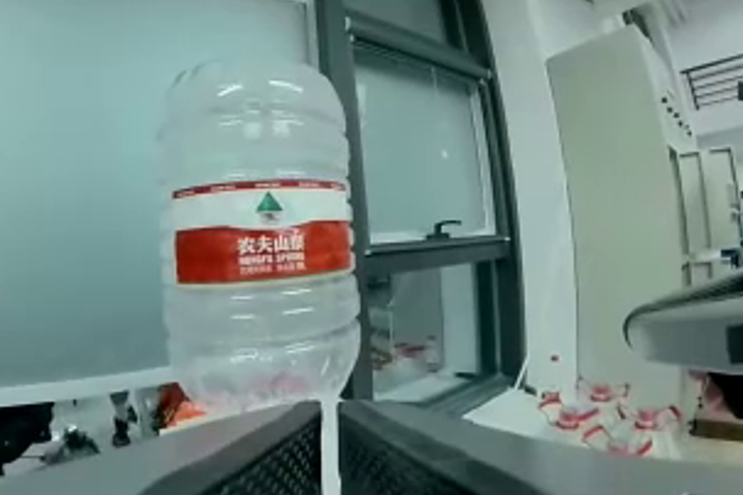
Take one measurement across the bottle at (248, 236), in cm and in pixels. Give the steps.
Physical size ≈ 20.5 cm
Edges: (162, 243), (350, 228)
Size in the image = √((350 − 162)² + (243 − 228)²) = 189 px
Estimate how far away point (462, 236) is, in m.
1.48
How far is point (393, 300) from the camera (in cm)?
170.4
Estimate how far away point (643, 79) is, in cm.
105.8
